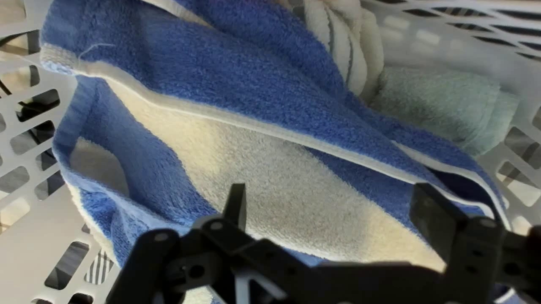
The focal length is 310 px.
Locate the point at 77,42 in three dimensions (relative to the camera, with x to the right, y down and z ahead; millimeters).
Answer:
(-105, -60, 168)

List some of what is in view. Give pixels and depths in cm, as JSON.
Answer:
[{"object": "towel", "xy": [253, 80], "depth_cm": 18.0}, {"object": "basket", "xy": [27, 259], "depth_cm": 31.6}]

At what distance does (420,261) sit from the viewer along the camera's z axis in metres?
0.233

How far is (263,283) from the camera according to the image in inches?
3.42

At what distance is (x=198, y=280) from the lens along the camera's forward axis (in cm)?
11.5

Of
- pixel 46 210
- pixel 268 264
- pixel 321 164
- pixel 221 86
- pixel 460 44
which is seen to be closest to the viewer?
pixel 268 264

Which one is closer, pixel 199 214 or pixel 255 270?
pixel 255 270

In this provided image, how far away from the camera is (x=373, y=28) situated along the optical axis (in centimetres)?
26.6

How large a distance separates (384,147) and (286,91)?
0.071 metres

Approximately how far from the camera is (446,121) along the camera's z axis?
0.946 ft

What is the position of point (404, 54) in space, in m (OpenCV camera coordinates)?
(0.122, -0.092, 0.286)

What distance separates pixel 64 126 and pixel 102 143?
3.2 centimetres

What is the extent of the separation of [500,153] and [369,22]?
0.187m

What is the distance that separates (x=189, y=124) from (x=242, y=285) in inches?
5.23

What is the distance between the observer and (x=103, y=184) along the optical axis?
22.6 cm

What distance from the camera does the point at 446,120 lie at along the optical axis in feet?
0.942

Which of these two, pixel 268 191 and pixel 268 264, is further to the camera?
pixel 268 191

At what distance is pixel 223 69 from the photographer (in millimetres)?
180
